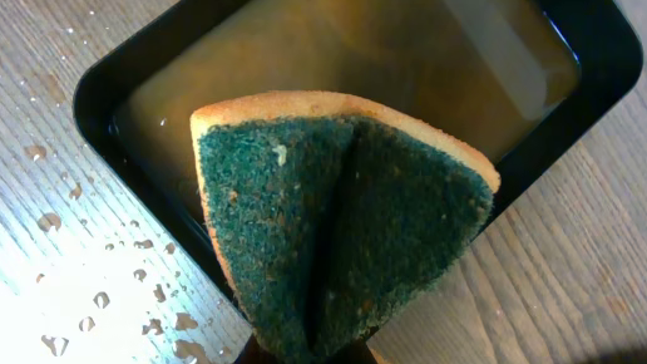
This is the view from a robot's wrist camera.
1. depth check: the surface at (10, 114) beyond the surface at (623, 296)?
Options: Yes | No
No
2. What's the as-the-crow-flies distance from the surface at (334, 309) to the surface at (351, 63)?
Options: 56.9 cm | 11.8 cm | 33.7 cm | 19.9 cm
19.9 cm
3. Is the surface at (334, 309) nearer the camera than the surface at (495, 237), or is it the reverse?
Options: the surface at (495, 237) | the surface at (334, 309)
the surface at (334, 309)
4. Estimate how far the surface at (10, 114) lies from the surface at (80, 270) in the physical scene.
Options: 9.1 cm | 2.1 cm | 4.4 cm | 1.0 cm
9.1 cm
5. Is the separation between the surface at (80, 270) and the camera under 32 cm?
Options: No | Yes
Yes
6. What's the range from the camera to the surface at (351, 63)?
Options: 173.4 cm | 24.4 cm | 90.1 cm | 46.9 cm
24.4 cm
